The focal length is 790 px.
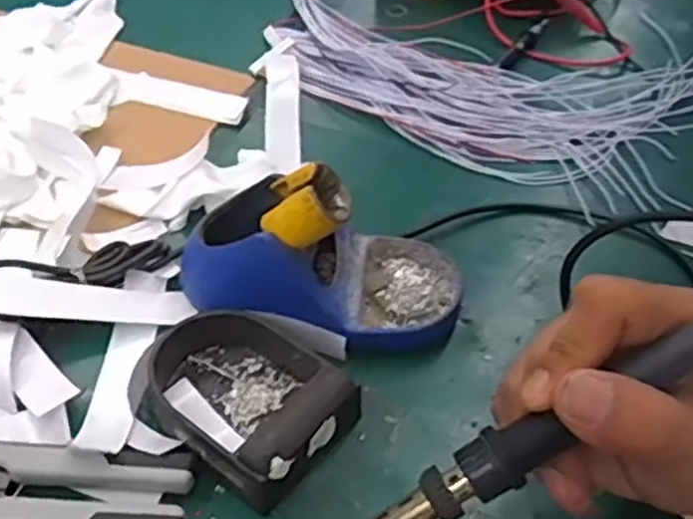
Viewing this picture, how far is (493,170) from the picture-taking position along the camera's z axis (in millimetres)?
556

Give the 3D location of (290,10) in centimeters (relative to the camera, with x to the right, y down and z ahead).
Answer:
(-4.8, -20.8, 67.0)

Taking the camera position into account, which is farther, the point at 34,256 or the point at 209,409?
the point at 34,256

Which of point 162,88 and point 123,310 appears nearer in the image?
point 123,310

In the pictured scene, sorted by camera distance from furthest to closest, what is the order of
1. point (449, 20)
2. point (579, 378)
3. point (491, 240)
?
point (449, 20), point (491, 240), point (579, 378)

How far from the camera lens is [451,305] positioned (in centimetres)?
45.9

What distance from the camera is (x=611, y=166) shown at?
561mm

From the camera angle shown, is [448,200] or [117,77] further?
[117,77]

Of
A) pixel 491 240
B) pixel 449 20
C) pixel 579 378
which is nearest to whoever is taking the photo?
pixel 579 378

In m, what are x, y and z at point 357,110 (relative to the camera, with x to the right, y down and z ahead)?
(0.007, -0.111, 0.598)

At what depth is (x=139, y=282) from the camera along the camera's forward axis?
46.7cm

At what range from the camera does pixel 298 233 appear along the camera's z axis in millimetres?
413

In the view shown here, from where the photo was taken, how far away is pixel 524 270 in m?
0.496

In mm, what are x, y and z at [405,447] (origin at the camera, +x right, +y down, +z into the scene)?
(30, 97, 406)

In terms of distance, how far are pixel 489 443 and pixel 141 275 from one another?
0.270 m

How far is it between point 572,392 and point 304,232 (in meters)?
0.191

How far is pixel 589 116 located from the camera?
1.938ft

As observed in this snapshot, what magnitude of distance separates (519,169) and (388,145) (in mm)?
94

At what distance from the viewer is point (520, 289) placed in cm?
48.8

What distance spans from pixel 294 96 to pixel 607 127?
0.227 metres

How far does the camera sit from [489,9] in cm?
67.7

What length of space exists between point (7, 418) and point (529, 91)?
0.431 meters

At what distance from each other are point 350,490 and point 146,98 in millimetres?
348
